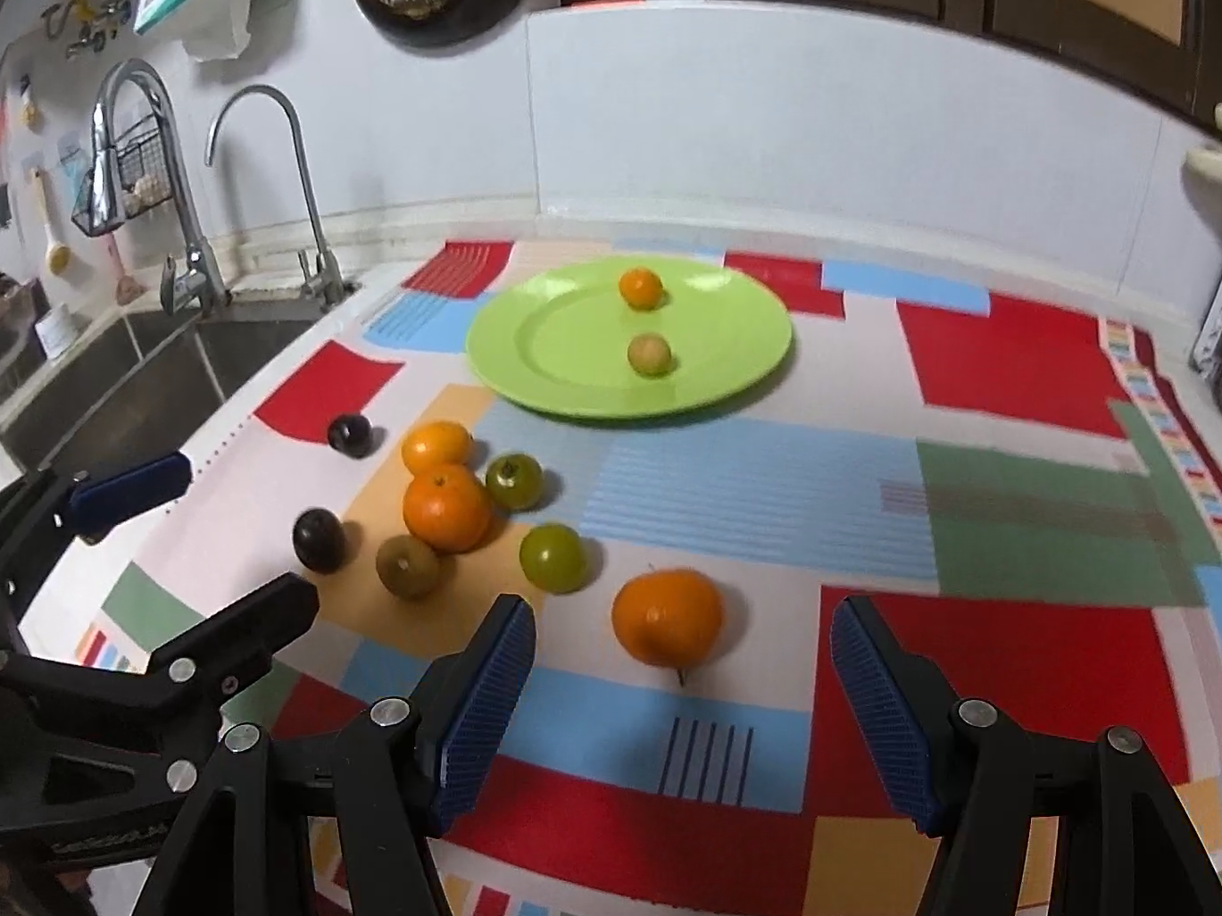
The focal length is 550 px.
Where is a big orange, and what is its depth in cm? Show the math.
Position in the image: (666, 614)
Edges: (615, 597), (721, 635)
Apparent span = sqrt((721 - 615)^2 + (635 - 597)^2) = 113 px
Physical span: about 3.9 cm
Distance from the camera = focal length * physical span / apparent span = 550 * 3.9 / 113 = 19.0 cm
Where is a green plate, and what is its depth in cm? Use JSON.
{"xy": [532, 340], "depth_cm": 36.4}
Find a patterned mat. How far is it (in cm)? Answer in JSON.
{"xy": [1014, 367], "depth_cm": 36.2}
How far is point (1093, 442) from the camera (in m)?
0.298
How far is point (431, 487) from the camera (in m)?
0.219
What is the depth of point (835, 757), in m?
0.166
